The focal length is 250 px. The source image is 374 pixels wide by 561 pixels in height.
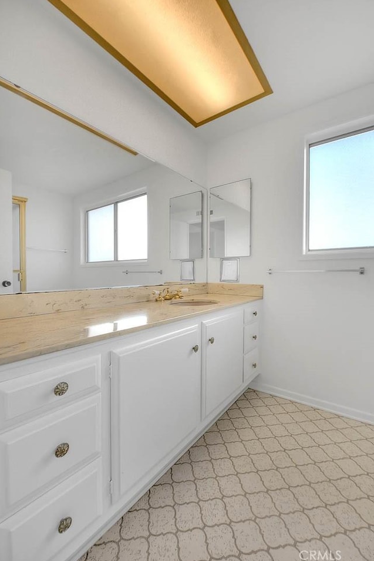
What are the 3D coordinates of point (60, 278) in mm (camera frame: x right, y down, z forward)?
(-704, -14, 1372)

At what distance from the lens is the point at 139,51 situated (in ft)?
4.74

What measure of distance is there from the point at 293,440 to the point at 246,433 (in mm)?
295

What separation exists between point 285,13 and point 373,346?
2.09m

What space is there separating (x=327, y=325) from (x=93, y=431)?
70.6 inches

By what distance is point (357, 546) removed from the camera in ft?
3.19

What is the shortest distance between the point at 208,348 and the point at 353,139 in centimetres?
192

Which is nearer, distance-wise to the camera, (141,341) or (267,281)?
(141,341)

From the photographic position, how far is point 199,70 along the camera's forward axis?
160cm

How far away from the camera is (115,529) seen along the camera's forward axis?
1030mm

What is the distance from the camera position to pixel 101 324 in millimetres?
1059

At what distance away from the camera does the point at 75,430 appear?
2.62 feet

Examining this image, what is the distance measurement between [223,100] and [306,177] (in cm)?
90

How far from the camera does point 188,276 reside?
240 centimetres

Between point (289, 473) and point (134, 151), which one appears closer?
point (289, 473)

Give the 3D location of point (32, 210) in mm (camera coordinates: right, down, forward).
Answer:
(-771, -350, 1235)

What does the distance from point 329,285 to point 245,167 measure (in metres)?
1.28

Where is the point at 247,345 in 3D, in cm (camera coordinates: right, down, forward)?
(49, 52, 201)

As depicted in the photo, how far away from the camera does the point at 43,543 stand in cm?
73

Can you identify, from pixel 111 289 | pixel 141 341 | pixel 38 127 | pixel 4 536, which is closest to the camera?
pixel 4 536

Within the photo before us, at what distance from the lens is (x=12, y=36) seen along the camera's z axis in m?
1.14

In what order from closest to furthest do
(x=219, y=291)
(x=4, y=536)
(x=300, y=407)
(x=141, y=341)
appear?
(x=4, y=536) < (x=141, y=341) < (x=300, y=407) < (x=219, y=291)

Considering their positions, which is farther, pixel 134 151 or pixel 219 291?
pixel 219 291
